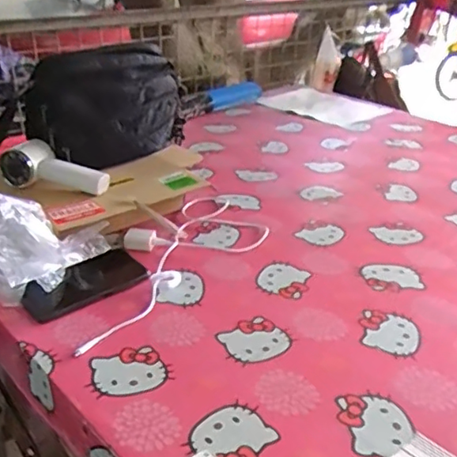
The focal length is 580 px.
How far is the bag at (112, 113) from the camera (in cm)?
94.0
